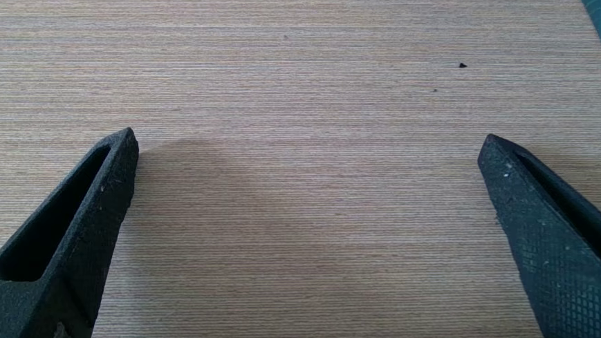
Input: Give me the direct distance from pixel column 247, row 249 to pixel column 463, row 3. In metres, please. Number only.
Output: 0.124
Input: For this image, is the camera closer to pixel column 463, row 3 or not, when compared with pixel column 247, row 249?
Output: no
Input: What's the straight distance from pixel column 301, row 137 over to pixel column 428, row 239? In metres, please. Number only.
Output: 0.048
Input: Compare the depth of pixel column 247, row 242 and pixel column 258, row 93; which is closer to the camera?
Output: pixel column 247, row 242
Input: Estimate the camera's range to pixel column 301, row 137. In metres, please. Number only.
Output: 0.140
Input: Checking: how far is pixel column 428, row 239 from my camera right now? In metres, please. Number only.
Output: 0.127
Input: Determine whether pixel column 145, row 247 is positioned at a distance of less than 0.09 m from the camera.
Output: no
